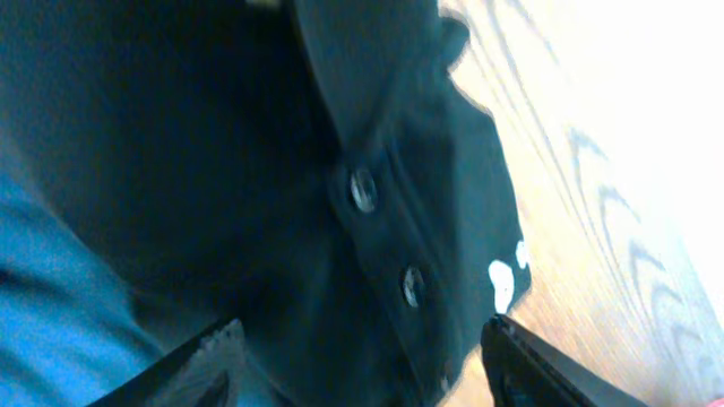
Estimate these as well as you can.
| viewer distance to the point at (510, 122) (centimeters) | 34.2 |
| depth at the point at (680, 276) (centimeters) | 55.6 |
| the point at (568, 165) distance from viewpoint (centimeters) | 39.3 |
